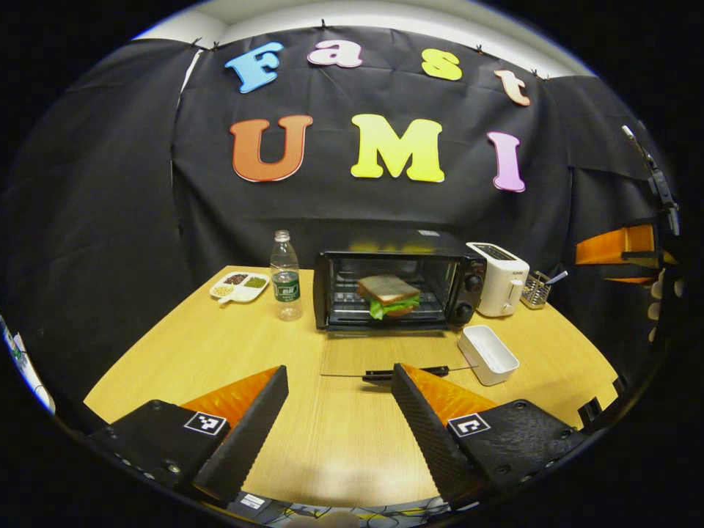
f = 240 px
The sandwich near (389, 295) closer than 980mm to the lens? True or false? true
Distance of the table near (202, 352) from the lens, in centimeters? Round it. The depth is 35cm.
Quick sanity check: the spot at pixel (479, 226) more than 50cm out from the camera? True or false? true
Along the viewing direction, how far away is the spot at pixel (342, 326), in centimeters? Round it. Around 44cm.
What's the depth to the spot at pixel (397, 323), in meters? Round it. Around 0.45m.
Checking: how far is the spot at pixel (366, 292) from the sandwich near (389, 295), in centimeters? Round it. It comes to 6cm.
